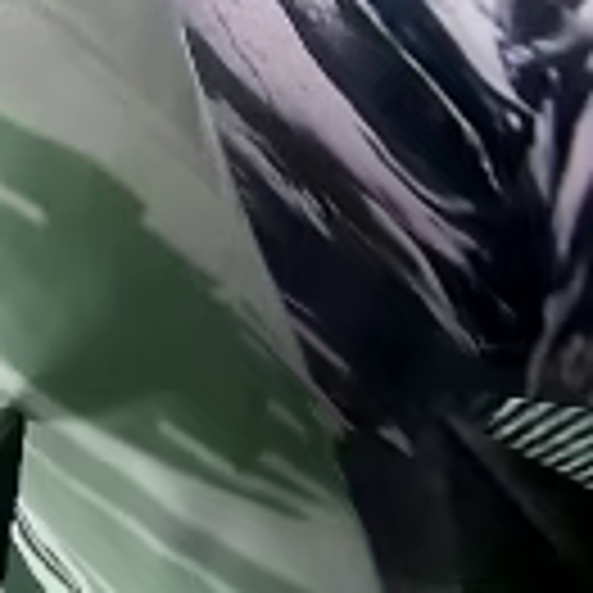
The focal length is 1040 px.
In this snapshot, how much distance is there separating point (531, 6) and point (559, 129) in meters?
0.019

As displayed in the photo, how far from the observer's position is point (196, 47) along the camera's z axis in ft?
0.654

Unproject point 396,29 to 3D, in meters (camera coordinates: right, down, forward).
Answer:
(0.016, -0.043, 0.171)

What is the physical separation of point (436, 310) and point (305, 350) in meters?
0.037

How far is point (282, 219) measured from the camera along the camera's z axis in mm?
209

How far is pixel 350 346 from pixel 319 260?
21 millimetres

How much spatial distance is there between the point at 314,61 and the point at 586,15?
5.0 cm

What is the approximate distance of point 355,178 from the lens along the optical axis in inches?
7.58

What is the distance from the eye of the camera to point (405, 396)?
0.218 meters

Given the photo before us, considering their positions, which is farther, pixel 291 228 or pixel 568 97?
pixel 291 228

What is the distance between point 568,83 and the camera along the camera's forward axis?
0.158 m

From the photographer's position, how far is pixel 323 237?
0.674ft

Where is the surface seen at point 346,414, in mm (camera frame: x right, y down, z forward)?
(11, 26, 232)

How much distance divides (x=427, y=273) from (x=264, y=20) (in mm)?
55

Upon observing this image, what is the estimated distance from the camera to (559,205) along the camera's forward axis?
17.1 centimetres

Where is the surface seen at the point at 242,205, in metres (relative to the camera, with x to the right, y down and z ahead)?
(-0.011, -0.019, 0.213)

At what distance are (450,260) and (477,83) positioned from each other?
36 mm

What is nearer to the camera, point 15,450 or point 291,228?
point 15,450

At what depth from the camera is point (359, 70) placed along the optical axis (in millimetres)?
179

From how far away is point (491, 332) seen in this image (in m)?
0.194
